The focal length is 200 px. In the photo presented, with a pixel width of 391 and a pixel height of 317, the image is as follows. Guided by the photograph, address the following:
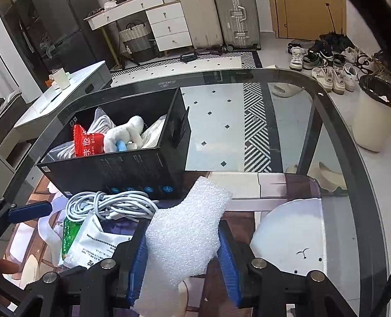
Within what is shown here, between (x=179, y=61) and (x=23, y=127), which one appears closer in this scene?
(x=23, y=127)

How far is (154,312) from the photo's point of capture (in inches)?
3.39

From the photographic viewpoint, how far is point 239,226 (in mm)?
180

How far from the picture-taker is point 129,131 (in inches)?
8.98

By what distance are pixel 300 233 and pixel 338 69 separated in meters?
1.601

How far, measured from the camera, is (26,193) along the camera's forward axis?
13.85 inches

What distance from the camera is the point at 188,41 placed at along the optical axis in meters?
1.697

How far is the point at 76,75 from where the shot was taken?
1123 mm

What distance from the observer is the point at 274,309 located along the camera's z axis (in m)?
0.048

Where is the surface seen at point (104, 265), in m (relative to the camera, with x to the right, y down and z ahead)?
(-0.038, 0.044, 0.068)

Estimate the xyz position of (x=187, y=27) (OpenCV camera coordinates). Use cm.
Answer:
(-5.2, -123.6, 158.3)

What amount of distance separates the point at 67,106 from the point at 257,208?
1.985 ft

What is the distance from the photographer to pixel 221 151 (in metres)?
0.849

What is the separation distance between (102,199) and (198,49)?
191.9 centimetres

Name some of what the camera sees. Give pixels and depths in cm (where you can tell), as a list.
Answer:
- white foam sheet (185,238): 9.8 cm
- coiled white cable (111,205)

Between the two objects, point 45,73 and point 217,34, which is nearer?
point 217,34

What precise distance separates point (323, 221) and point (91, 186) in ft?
0.841

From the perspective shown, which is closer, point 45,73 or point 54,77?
point 54,77
